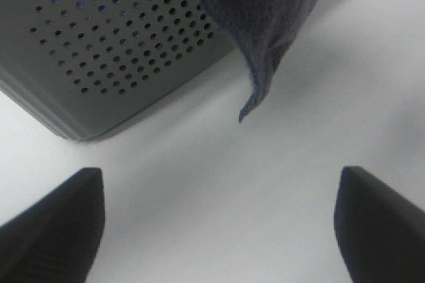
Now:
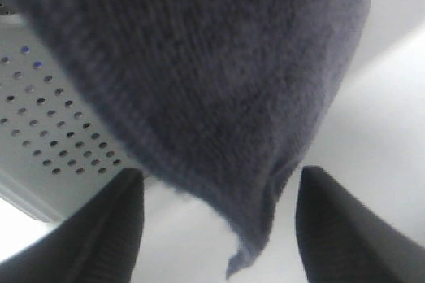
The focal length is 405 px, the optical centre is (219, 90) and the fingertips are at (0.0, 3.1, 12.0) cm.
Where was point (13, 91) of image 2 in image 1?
[65, 17]
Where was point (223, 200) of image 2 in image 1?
[242, 37]
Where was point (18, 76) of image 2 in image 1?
[71, 1]
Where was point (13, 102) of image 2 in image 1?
[64, 28]
